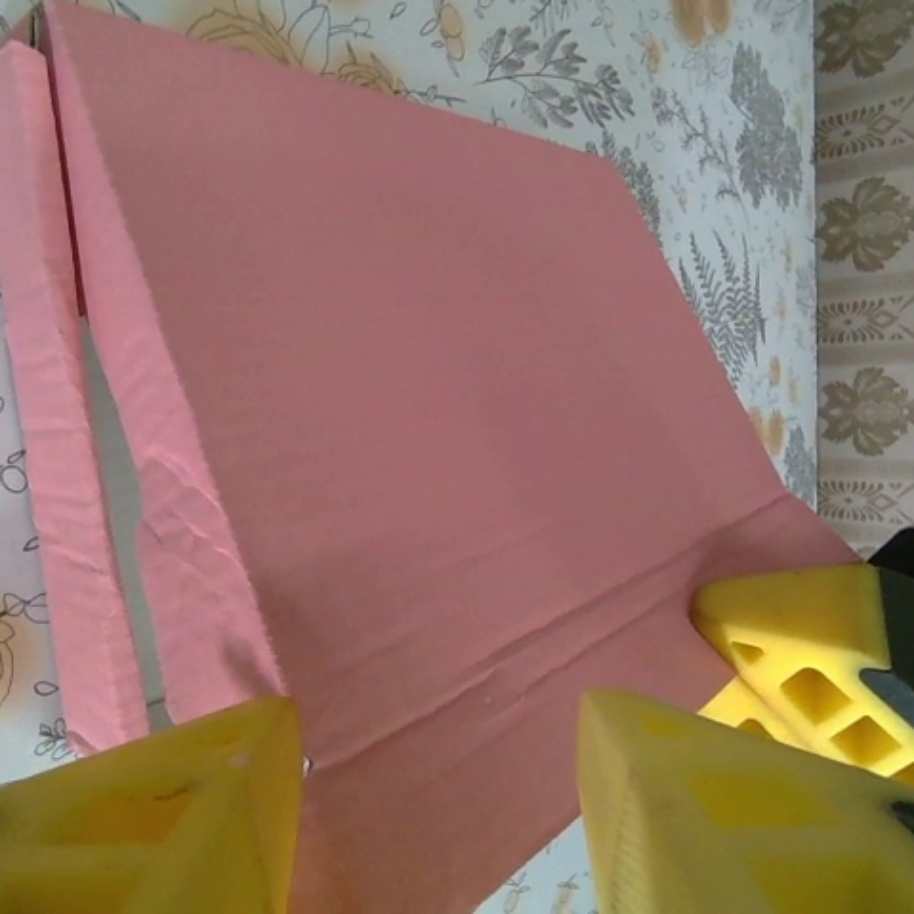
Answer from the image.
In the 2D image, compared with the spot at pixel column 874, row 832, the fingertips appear higher.
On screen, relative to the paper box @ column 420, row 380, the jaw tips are lower.
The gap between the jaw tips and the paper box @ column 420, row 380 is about 7.1 centimetres.
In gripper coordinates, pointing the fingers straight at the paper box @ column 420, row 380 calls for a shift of 0.3 centimetres to the left and 2.2 centimetres up.
